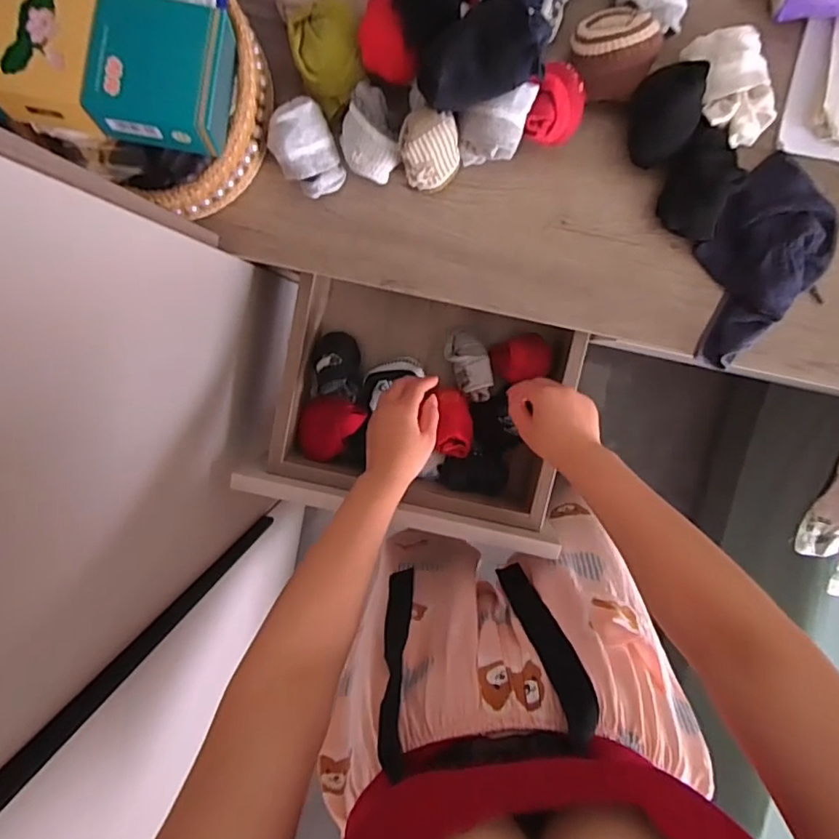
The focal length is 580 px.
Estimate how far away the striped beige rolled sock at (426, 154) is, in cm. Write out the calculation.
Edges: (425, 105), (425, 192)
Actual size ≈ 8.2 cm
Apparent size = 192 - 105 = 87 px
Distance from the camera = focal length * actual size / apparent size = 580 * 8.2 / 87 = 54.7 cm
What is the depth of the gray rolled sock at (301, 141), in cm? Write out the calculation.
Edges: (282, 104), (328, 195)
Actual size ≈ 9.7 cm
Apparent size = sqrt((328 - 282)^2 + (195 - 104)^2) = 102 px
Distance from the camera = focal length * actual size / apparent size = 580 * 9.7 / 102 = 55.2 cm
